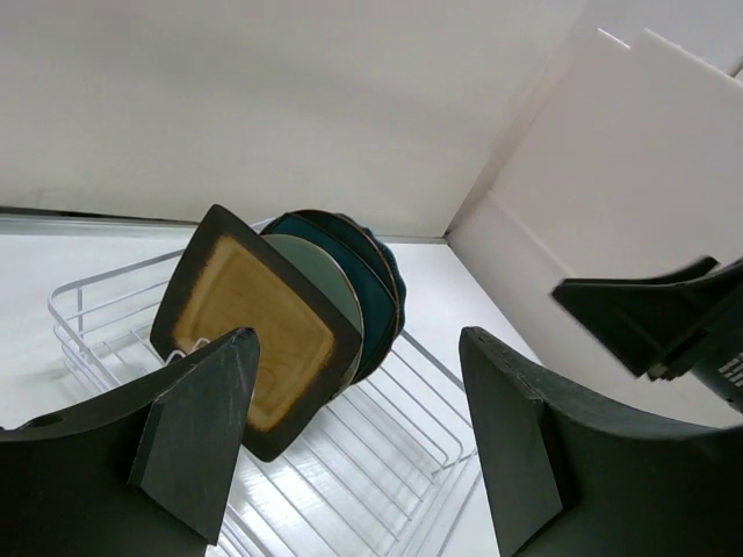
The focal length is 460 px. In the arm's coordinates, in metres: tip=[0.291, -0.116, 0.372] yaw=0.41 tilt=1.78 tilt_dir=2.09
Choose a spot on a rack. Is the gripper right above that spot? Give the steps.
Rack: pixel (377, 478)
Spot straight below the gripper: below the picture
Offset right in the picture ≈ 0.192 m
Offset up in the picture ≈ 0.178 m
Picture right, in the arm's axes = (cos(yaw), sin(yaw)) = (cos(0.41), sin(0.41)) = (0.917, 0.399)
Picture up, in the arm's axes = (-sin(yaw), cos(yaw)) = (-0.399, 0.917)
Move = offset right × picture right + offset up × picture up = 0.192 × (0.917, 0.399) + 0.178 × (-0.399, 0.917) = (0.105, 0.240) m
Goal = tip + move = (0.291, -0.116) + (0.105, 0.240) = (0.396, 0.124) m
Length of the move = √(0.105² + 0.240²) = 0.262 m
Lined up (within 0.02 m)? 0.262 ≥ 0.02, so no
